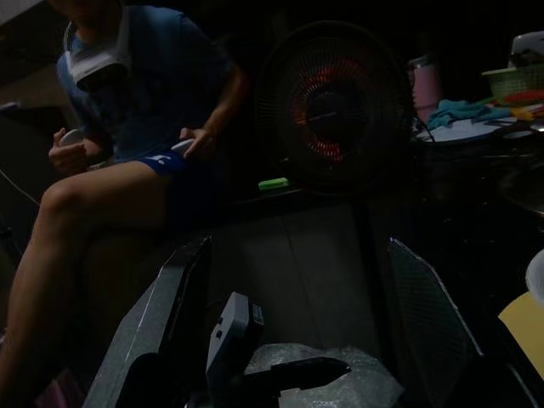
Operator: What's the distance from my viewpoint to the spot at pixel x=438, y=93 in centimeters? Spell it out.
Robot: ninety-two centimetres
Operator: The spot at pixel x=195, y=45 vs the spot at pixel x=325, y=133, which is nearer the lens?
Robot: the spot at pixel x=325, y=133
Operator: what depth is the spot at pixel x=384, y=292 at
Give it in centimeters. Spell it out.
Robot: eighty centimetres
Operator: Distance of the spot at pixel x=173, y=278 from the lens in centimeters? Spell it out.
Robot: eight centimetres
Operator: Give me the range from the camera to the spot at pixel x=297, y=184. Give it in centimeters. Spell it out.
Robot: seventy-six centimetres
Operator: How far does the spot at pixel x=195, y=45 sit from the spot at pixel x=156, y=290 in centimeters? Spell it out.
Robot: ninety-nine centimetres
